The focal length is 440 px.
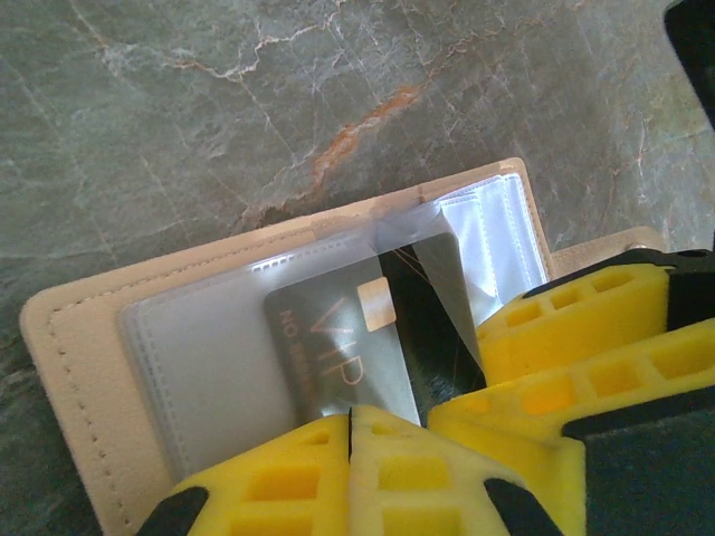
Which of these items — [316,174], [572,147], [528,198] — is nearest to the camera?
[316,174]

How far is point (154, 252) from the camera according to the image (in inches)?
3.40

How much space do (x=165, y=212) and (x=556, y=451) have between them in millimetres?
85

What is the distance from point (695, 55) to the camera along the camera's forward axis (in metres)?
0.102

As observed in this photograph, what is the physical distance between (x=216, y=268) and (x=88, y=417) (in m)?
0.033

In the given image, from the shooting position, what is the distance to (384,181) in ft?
0.421

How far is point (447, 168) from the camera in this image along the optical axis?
0.147 metres

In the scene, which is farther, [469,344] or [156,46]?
[469,344]

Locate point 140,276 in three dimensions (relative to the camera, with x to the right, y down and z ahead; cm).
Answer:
(-3.9, 0.1, 8.0)

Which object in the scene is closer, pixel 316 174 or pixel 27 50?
pixel 27 50

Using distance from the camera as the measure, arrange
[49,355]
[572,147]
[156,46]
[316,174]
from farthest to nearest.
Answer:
[572,147] → [316,174] → [156,46] → [49,355]

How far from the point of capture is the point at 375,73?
0.131 m

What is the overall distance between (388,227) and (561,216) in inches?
4.68

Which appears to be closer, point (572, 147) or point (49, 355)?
point (49, 355)

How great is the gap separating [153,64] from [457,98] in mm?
104

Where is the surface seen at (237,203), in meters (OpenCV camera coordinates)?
(-0.026, -0.015, 0.099)

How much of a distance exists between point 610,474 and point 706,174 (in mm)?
405

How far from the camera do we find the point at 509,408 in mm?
89

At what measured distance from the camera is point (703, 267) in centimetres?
10.5

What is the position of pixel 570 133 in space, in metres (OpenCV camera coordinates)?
(0.105, -0.066, 0.211)

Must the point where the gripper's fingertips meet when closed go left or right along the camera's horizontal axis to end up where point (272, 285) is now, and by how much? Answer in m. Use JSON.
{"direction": "left", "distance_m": 0.018}

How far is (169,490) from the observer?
3.05 inches

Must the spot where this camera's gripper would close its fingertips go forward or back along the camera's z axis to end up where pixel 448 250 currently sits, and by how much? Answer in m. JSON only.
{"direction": "forward", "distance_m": 0.022}

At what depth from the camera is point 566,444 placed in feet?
0.237

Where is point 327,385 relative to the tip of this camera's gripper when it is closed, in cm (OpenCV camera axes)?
(-0.6, -0.9, 0.1)

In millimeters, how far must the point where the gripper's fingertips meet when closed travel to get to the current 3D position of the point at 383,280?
34
